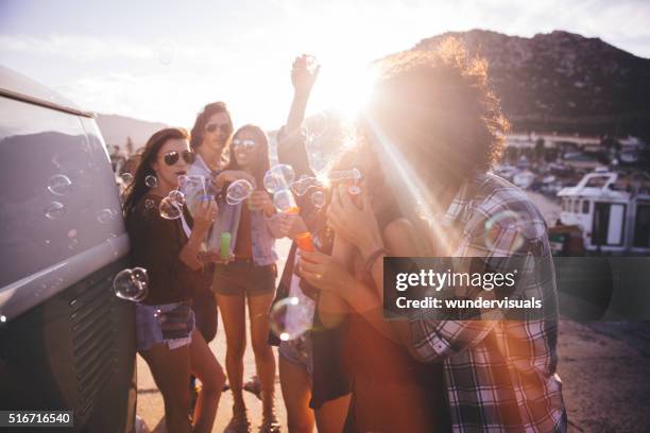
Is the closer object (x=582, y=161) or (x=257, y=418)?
(x=257, y=418)

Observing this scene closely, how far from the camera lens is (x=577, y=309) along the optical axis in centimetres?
583

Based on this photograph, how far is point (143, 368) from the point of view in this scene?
385 cm

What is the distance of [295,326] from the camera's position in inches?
79.9

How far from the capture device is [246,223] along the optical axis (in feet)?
10.0

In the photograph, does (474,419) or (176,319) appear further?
(176,319)

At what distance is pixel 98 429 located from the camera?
1375 millimetres

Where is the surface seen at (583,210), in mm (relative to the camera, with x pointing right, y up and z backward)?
(7037, 159, -10398)

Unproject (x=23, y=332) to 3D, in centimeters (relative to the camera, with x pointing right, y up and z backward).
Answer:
(-81, -31, -103)

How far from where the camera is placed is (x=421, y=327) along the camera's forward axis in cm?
125

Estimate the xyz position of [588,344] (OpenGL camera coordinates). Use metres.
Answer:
(3.22, -1.56, -4.67)

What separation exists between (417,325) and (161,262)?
1.39 m

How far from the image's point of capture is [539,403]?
49.8 inches

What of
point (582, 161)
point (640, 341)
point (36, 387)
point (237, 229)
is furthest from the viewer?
point (582, 161)

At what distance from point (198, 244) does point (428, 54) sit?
5.12 ft

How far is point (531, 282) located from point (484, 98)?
2.25 feet

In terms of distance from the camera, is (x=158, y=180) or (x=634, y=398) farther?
(x=634, y=398)

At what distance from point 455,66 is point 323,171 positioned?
0.70 m

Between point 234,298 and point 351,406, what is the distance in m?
1.52

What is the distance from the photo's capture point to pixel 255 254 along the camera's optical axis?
2.95 m

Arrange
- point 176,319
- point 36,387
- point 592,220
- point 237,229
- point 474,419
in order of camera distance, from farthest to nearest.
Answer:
point 592,220 → point 237,229 → point 176,319 → point 474,419 → point 36,387

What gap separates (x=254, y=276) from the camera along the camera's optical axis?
2.91 m

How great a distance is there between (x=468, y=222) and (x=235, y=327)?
83.5 inches
